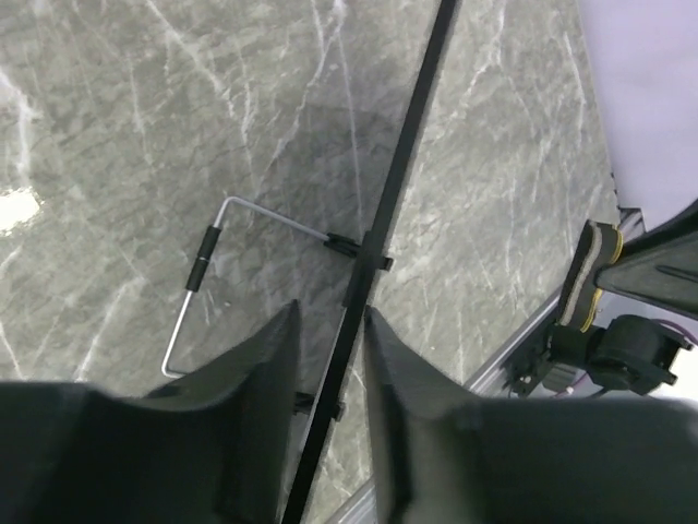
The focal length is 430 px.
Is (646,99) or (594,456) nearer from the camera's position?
(594,456)

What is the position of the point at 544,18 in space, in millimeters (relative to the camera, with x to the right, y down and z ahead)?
(249, -311, 532)

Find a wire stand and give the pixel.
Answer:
(201, 260)

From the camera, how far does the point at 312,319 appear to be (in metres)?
0.401

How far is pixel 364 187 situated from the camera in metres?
0.415

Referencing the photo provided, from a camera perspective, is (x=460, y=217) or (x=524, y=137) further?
(x=524, y=137)

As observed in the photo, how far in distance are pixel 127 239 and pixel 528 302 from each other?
49.0 cm

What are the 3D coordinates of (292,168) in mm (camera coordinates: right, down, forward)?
(-48, -84, 374)

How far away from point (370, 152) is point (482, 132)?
0.162 metres

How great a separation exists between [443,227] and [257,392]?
1.372 feet

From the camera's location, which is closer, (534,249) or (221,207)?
(221,207)

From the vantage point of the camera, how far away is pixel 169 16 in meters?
0.310

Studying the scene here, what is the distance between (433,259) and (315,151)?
181 mm

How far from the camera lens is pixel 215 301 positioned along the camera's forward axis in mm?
351

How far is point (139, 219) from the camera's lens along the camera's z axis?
0.314m

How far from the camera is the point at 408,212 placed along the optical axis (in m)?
0.448

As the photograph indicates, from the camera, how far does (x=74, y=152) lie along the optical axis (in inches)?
11.36

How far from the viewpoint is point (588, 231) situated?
0.902 ft
